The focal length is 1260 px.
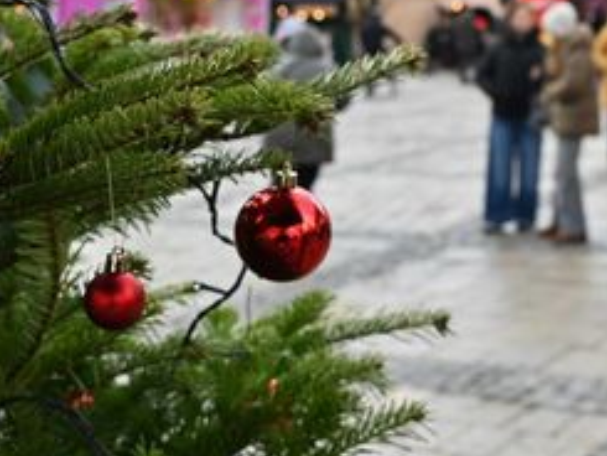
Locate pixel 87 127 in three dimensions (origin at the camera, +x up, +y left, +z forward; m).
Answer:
(0.08, 0.17, 1.04)

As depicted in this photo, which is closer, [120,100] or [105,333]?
[120,100]

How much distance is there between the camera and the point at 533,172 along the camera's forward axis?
9.42 m

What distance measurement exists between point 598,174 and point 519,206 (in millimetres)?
3453

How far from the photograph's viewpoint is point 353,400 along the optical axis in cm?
154

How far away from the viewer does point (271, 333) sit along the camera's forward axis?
1.72 meters

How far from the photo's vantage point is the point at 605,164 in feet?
44.0

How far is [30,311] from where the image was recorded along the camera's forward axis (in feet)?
4.42

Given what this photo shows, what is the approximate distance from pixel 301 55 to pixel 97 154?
24.7 feet

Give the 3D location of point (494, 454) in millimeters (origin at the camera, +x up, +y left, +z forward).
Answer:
(-830, -701, 4671)

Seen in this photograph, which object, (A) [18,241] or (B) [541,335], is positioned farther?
(B) [541,335]

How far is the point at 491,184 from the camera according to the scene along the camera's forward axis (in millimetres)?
9537

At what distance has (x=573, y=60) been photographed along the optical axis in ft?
29.8

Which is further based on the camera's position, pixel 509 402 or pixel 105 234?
pixel 509 402

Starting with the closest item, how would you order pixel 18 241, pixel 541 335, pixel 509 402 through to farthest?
pixel 18 241, pixel 509 402, pixel 541 335

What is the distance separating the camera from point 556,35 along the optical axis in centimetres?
937

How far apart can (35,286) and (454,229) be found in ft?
28.1

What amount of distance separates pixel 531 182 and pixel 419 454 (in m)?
5.06

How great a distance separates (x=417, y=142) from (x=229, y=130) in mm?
15176

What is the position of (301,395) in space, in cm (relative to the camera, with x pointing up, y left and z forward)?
(-19, 0, 151)

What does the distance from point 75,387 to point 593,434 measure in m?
3.63

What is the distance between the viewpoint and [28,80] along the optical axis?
162cm

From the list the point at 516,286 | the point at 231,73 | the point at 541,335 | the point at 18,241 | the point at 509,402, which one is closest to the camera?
the point at 231,73
